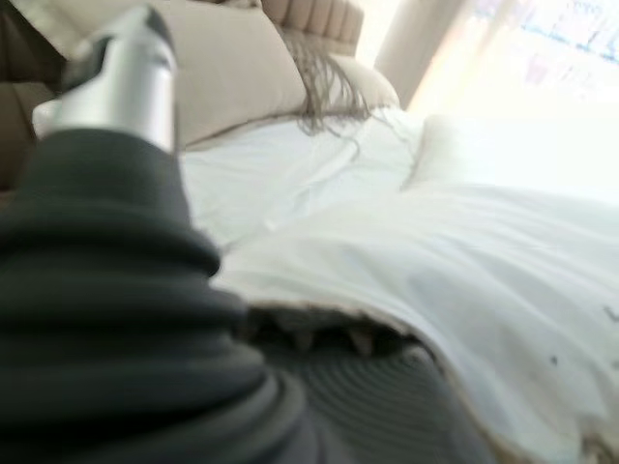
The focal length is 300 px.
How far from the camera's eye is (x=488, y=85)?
2.731 meters

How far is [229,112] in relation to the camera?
67.4cm

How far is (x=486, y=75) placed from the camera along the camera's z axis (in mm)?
2707

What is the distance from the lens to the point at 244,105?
0.718 metres

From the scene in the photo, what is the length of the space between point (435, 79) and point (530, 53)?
0.693m

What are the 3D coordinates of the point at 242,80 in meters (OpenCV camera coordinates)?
(-0.111, -0.313, 0.722)

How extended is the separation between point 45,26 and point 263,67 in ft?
1.478

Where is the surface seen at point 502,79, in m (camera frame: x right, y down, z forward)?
(1.833, -1.150, 2.679)

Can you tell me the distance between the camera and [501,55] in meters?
2.614

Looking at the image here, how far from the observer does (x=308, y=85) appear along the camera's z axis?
98.5 cm

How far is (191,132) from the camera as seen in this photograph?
59.0 centimetres

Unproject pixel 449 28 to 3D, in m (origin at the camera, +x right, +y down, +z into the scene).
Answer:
(1.351, -1.563, 2.630)

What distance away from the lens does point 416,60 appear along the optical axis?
2803 mm

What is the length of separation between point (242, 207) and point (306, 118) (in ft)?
1.856

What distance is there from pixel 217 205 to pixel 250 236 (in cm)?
7.7

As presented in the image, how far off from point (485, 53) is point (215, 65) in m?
2.881

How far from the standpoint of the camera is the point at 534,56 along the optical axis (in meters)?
2.539

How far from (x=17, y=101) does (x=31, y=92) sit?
1.14 inches
